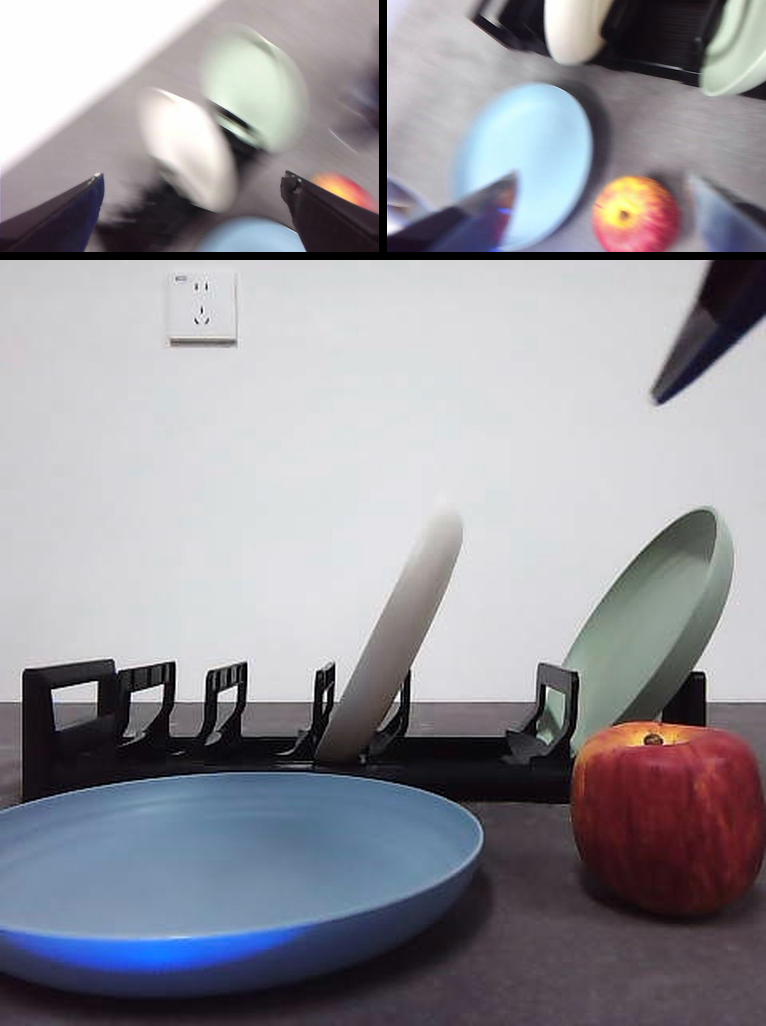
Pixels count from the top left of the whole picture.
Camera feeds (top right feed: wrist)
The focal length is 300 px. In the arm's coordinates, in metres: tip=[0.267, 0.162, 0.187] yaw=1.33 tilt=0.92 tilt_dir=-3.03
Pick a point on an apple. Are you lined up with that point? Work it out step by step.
Apple: pixel (636, 218)
Where the gripper would land, going straight down: (668, 220)
Offset right in the picture ~ -0.024 m
Offset up in the picture ~ 0.001 m
Picture right, in the arm's axes = (cos(yaw), sin(yaw)) = (cos(1.33), sin(1.33)) = (0.238, 0.971)
Picture up, in the arm's axes = (-sin(yaw), cos(yaw)) = (-0.971, 0.238)
Move = offset right * picture right + offset up * picture up = -0.024 * (0.238, 0.971) + 0.001 * (-0.971, 0.238) = (-0.007, -0.023) m
New position = tip + move = (0.267, 0.162) + (-0.007, -0.023) = (0.260, 0.139) m
Length of the move = sqrt((-0.007)**2 + (-0.023)**2) = 0.024 m
Lined up (within 0.02 m)? 0.024 >= 0.02, so no
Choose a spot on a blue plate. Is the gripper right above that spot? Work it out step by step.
Blue plate: pixel (522, 162)
Where the gripper would land, going straight down: (668, 220)
Offset right in the picture ~ -0.187 m
Offset up in the picture ~ 0.088 m
Picture right, in the arm's axes = (cos(yaw), sin(yaw)) = (cos(1.33), sin(1.33)) = (0.238, 0.971)
Picture up, in the arm's axes = (-sin(yaw), cos(yaw)) = (-0.971, 0.238)
Move = offset right * picture right + offset up * picture up = -0.187 * (0.238, 0.971) + 0.088 * (-0.971, 0.238) = (-0.130, -0.161) m
New position = tip + move = (0.267, 0.162) + (-0.130, -0.161) = (0.137, 0.001) m
Length of the move = sqrt((-0.130)**2 + (-0.161)**2) = 0.207 m
Lined up (within 0.02 m)? 0.207 >= 0.02, so no
